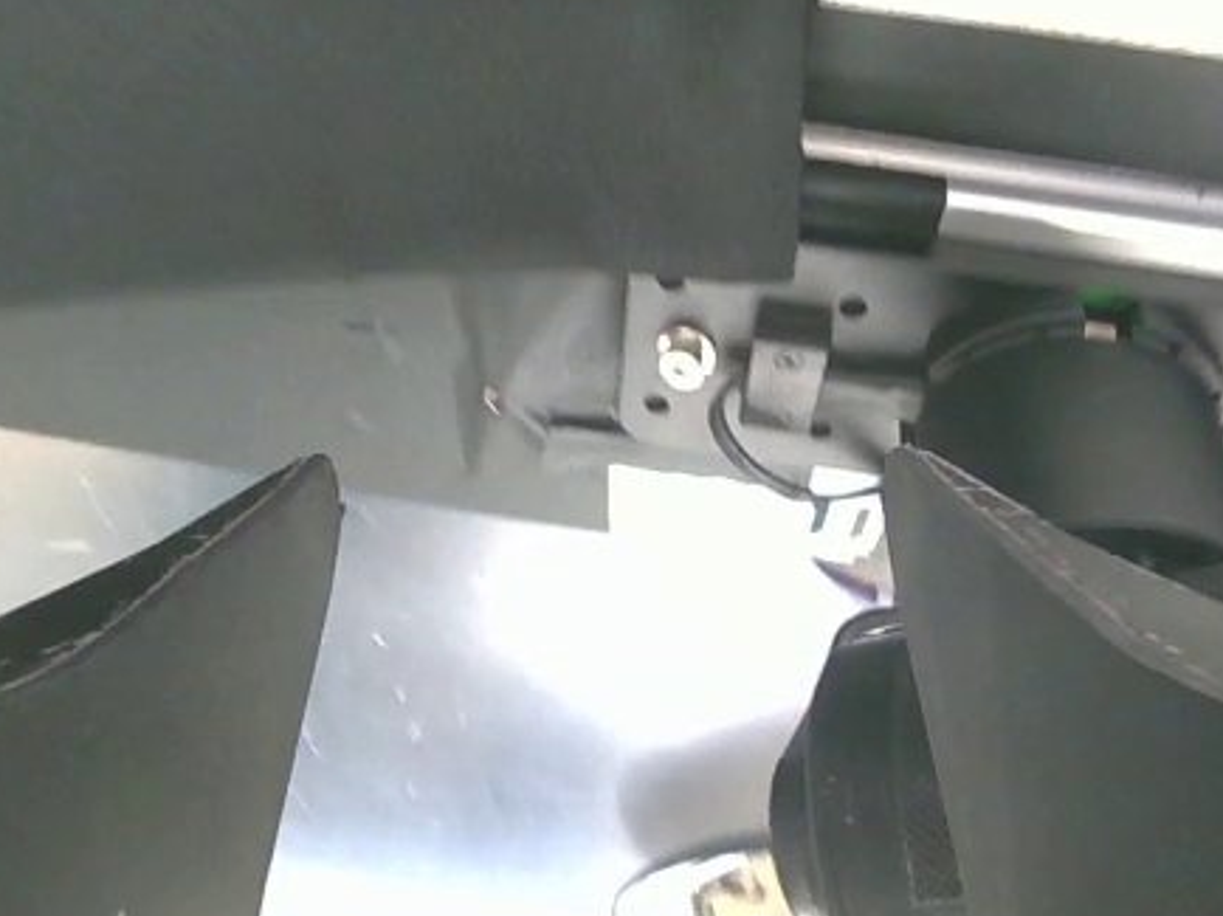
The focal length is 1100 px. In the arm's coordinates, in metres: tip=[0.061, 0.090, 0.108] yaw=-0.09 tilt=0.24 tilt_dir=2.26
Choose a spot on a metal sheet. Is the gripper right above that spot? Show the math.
Metal sheet: pixel (477, 641)
Spot straight below the gripper: (691, 127)
Offset right in the picture ≈ -0.065 m
Offset up in the picture ≈ -0.205 m
Picture right, in the arm's axes = (cos(yaw), sin(yaw)) = (cos(-0.09), sin(-0.09)) = (0.996, -0.090)
Picture up, in the arm's axes = (-sin(yaw), cos(yaw)) = (0.090, 0.996)
Move = offset right × picture right + offset up × picture up = -0.065 × (0.996, -0.090) + (-0.205) × (0.090, 0.996) = (-0.083, -0.198) m
New position = tip + move = (0.061, 0.090) + (-0.083, -0.198) = (-0.022, -0.108) m
Length of the move = √((-0.083)² + (-0.198)²) = 0.215 m
Lined up (within 0.02 m)? 0.215 ≥ 0.02, so no
